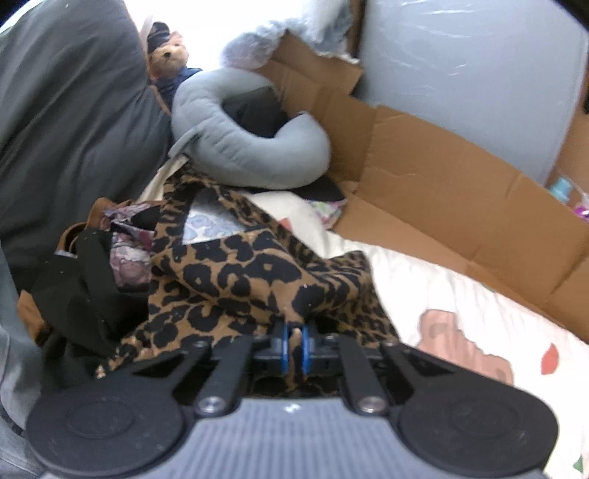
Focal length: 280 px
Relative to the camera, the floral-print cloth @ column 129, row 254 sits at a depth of 22 centimetres.
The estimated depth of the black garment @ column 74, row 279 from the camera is 20 centimetres.
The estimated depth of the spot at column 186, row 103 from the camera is 34 centimetres.
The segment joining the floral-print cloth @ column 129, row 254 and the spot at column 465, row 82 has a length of 56 centimetres.
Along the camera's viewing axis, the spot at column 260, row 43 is 39 centimetres out.
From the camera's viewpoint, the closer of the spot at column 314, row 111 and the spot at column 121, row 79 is the spot at column 121, row 79.
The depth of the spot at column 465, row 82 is 33 centimetres.
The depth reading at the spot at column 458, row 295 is 37 centimetres.
